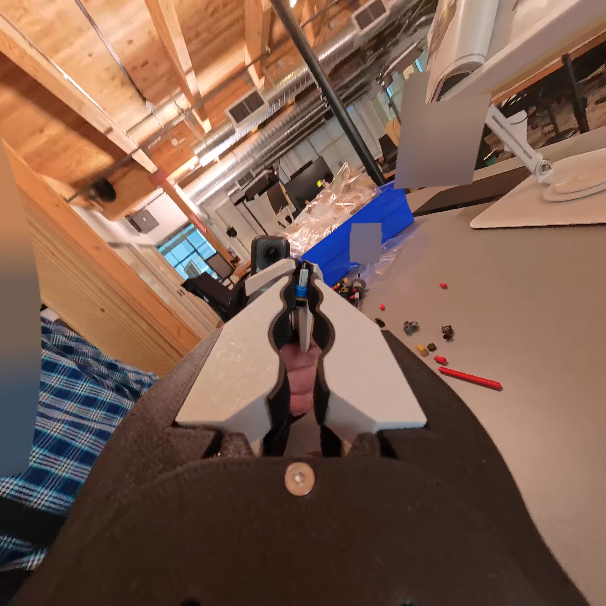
Question: the depth at point (x=507, y=128)?
Answer: That's 338 mm.

Question: Is point (x=25, y=151) farther from the camera than point (x=155, y=425), or is it the other way around?
Answer: It would be point (x=25, y=151).

Question: depth check: point (x=98, y=135) beyond point (x=481, y=270)? (Y/N)
Answer: Y.

